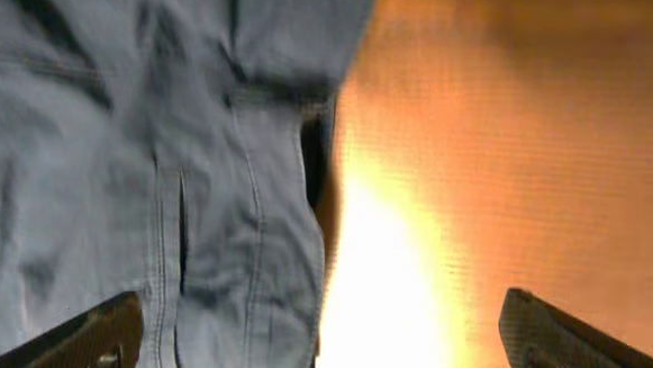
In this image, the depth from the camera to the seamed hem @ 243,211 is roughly 21.9 cm.
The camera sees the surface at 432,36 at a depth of 18.2 cm.
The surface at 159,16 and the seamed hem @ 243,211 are 12.0 cm apart.
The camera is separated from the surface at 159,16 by 20.3 cm.
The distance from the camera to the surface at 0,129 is 23.8 cm.
